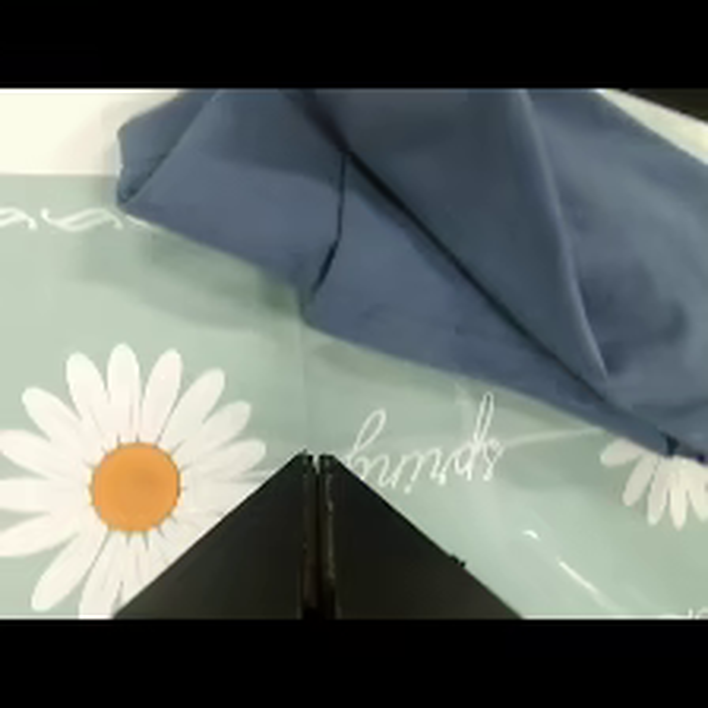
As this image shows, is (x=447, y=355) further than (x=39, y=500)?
Yes

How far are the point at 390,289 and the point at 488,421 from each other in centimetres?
8.8

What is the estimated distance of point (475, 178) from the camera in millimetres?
344

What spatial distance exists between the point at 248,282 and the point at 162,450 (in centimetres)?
8.5

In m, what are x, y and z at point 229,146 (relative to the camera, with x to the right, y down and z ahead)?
(-0.046, -0.100, 0.344)

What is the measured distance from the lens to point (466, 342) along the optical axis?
1.292ft

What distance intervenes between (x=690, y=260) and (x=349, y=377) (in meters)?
0.213

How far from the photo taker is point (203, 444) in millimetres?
338

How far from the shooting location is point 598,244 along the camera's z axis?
1.335 ft

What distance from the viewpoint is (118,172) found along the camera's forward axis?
1.073ft

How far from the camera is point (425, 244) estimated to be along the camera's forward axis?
0.385 meters

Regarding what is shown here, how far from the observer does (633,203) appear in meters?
0.426

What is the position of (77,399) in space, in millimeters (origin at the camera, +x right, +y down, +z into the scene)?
(-105, 14, 317)

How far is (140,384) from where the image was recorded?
328 millimetres

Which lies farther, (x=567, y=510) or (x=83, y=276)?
(x=567, y=510)

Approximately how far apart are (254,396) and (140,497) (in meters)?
0.067

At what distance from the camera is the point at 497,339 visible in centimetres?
40.1

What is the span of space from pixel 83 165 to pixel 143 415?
10.9cm

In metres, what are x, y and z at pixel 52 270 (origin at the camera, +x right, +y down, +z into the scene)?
(-0.115, -0.040, 0.315)

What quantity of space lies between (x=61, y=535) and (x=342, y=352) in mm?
150

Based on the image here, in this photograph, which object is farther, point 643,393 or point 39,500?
point 643,393
